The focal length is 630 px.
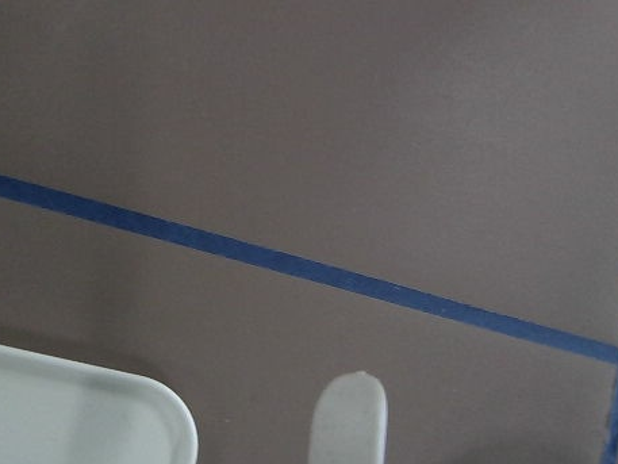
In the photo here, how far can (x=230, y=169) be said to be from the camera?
0.309 meters

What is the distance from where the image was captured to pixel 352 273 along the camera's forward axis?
1.038 ft

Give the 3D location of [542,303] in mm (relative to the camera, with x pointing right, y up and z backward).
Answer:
(126, -39, -341)

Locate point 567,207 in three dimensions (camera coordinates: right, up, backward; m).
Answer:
(0.142, 0.013, -0.351)

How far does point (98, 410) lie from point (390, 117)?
204 mm

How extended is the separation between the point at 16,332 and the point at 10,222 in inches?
1.96

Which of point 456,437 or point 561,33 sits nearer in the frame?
point 456,437

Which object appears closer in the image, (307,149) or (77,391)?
(77,391)

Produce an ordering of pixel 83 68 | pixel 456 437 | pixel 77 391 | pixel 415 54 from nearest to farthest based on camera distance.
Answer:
1. pixel 77 391
2. pixel 83 68
3. pixel 456 437
4. pixel 415 54

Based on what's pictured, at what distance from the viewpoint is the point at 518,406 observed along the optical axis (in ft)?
1.083

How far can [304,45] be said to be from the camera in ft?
1.070

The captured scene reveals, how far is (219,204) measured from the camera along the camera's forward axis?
30.6 cm

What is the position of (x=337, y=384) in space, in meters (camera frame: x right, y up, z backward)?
(0.006, -0.035, -0.142)

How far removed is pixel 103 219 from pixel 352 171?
12.5 centimetres

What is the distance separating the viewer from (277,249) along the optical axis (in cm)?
31.0

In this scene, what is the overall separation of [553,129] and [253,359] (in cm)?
20.8

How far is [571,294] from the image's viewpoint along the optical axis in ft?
1.134

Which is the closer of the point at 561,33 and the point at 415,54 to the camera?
the point at 415,54

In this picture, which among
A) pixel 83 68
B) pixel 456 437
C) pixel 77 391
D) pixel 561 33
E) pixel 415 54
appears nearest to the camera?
pixel 77 391

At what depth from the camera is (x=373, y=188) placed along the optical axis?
1.069ft

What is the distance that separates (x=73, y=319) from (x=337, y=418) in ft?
0.606

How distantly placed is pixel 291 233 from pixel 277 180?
1.07 inches

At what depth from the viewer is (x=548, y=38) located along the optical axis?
0.361 meters
